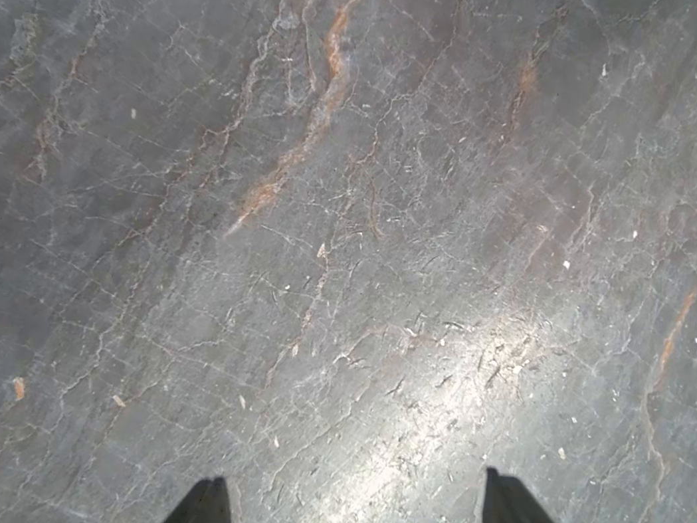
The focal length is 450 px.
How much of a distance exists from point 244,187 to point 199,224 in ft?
0.09

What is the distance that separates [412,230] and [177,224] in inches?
4.58

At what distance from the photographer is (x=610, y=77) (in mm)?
269

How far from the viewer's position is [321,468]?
22.1 centimetres

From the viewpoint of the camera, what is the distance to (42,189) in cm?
19.2

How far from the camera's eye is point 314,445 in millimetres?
220

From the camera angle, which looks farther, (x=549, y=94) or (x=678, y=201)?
(x=678, y=201)

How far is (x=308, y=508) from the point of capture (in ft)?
0.72

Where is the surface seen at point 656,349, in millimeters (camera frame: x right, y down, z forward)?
(189, 51, 274)

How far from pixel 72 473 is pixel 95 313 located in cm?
6.5

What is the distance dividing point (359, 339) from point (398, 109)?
114 millimetres

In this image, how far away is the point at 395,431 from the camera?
0.23m

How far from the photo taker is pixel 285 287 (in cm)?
21.8

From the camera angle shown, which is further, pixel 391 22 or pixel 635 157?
pixel 635 157

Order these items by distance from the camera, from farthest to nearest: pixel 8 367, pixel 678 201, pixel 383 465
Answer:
pixel 678 201 → pixel 383 465 → pixel 8 367

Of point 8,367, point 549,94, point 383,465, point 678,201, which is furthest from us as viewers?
point 678,201

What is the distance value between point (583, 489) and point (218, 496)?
9.71 inches

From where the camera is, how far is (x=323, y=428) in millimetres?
222

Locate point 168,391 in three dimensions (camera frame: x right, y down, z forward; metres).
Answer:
(-0.082, 0.056, 0.204)

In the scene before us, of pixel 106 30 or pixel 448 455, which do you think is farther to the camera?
pixel 448 455

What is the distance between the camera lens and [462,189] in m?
0.24

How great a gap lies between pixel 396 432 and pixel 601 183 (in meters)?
0.18

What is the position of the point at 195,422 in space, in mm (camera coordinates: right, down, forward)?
(-70, 69, 206)
